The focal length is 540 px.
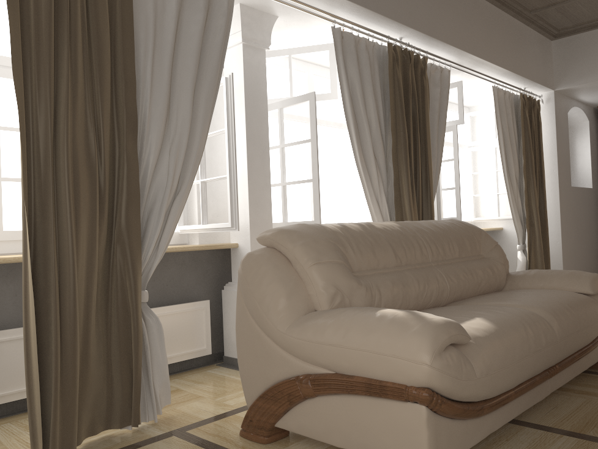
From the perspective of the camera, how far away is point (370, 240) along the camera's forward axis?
2.58 metres

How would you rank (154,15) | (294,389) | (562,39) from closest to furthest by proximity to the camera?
(294,389), (154,15), (562,39)

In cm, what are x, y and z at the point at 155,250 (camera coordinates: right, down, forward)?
(-69, 13, 261)

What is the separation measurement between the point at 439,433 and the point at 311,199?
9.85 ft

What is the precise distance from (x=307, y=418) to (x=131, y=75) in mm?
1646

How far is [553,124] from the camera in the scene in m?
6.04

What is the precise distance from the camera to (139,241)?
2.44 m

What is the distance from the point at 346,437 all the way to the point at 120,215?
1322 millimetres

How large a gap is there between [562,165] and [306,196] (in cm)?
330

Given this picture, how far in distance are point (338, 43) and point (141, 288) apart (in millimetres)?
2122

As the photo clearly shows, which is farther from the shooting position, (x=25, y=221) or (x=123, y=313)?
(x=123, y=313)

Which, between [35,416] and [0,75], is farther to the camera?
[0,75]

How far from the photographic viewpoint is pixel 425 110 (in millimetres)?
4194

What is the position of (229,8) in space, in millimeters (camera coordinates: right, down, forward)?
(-376, -1171, 2942)

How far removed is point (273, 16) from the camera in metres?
3.59

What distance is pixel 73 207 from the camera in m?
2.21

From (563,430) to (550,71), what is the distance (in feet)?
15.7

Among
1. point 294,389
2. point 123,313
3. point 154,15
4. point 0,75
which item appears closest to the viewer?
point 294,389

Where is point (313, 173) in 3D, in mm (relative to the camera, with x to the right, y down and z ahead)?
(99, -346, 3648)

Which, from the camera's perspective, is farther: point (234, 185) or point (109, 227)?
point (234, 185)

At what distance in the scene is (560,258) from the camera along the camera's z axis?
6.02 metres

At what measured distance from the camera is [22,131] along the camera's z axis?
209cm

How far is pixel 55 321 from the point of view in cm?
212
